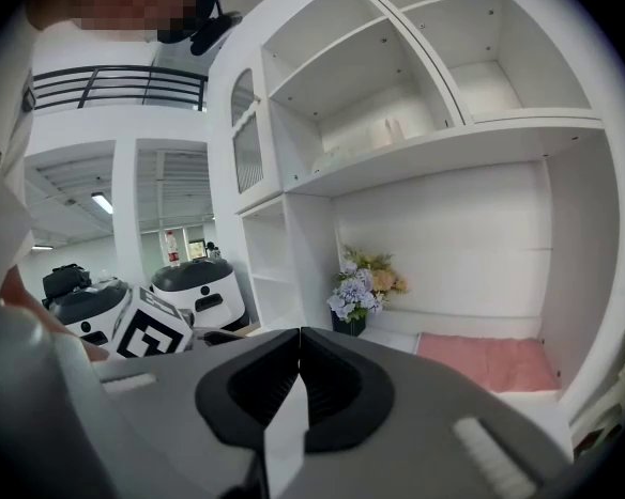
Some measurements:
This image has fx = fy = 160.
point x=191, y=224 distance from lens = 4038 mm.
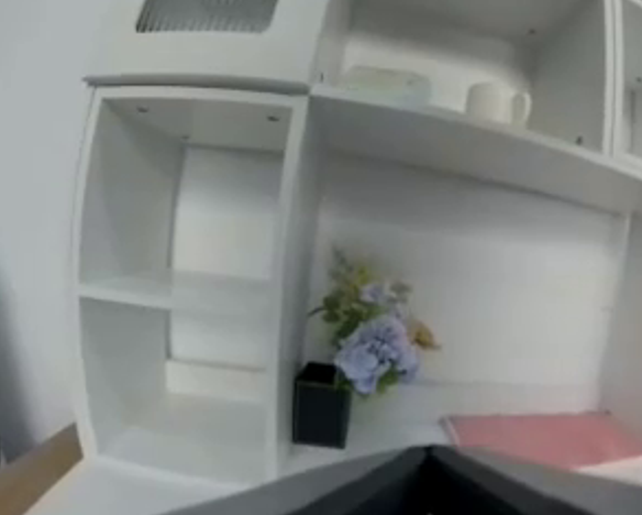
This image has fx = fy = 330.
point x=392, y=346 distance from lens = 412 mm.
